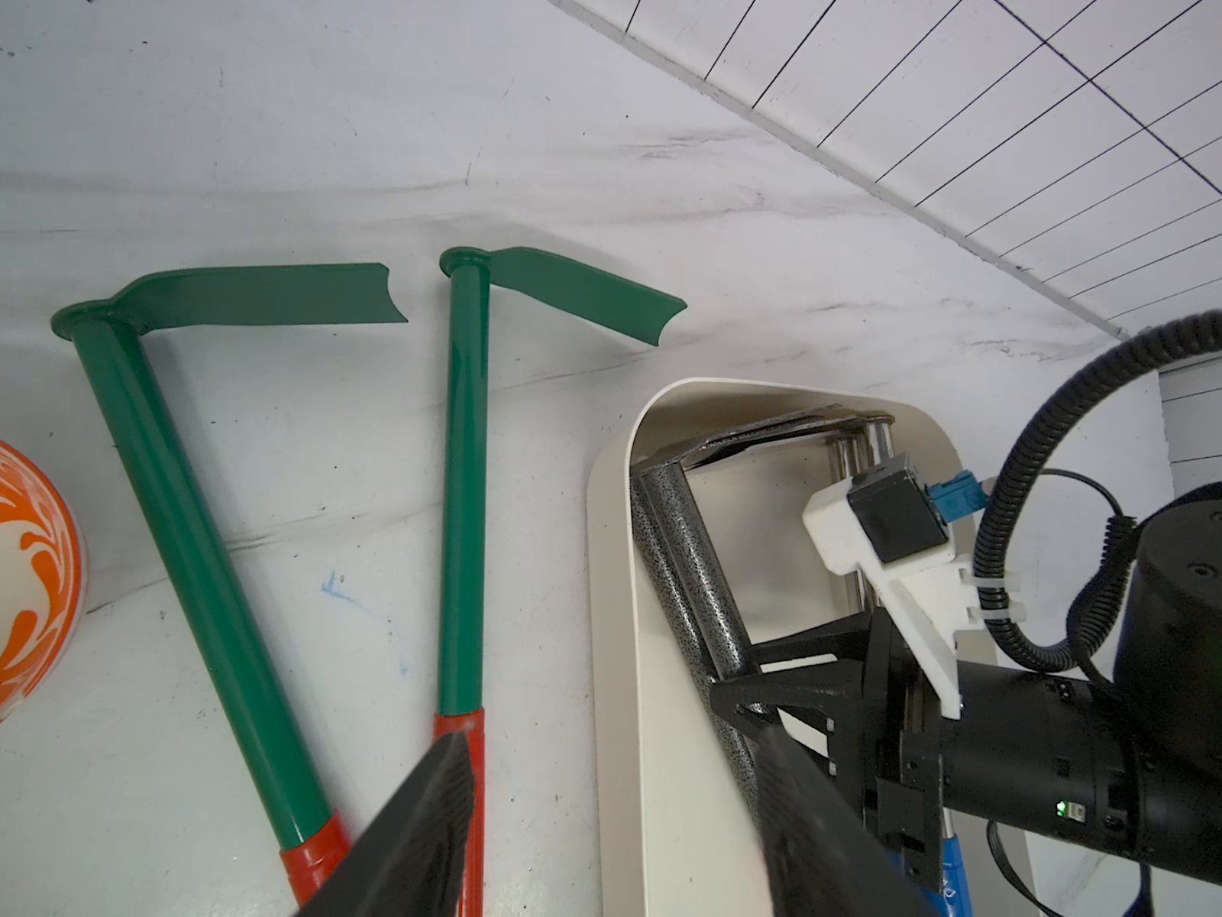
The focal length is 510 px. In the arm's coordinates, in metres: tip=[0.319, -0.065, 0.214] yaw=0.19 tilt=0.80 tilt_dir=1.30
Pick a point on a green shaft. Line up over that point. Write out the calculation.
Green shaft: at (108, 345)
Spot straight below the gripper: (445, 652)
Offset right in the image ≈ -0.147 m
Offset up in the image ≈ 0.122 m
Image right, in the arm's axes = (cos(yaw), sin(yaw)) = (cos(0.19), sin(0.19)) = (0.982, 0.189)
Image up, in the arm's axes = (-sin(yaw), cos(yaw)) = (-0.189, 0.982)
Move = offset right × image right + offset up × image up = -0.147 × (0.982, 0.189) + 0.122 × (-0.189, 0.982) = (-0.167, 0.092) m
Goal = tip + move = (0.319, -0.065) + (-0.167, 0.092) = (0.152, 0.027) m
Distance to move = √((-0.167)² + 0.092²) = 0.191 m
Already lined up (within 0.02 m)? 0.191 ≥ 0.02, so no
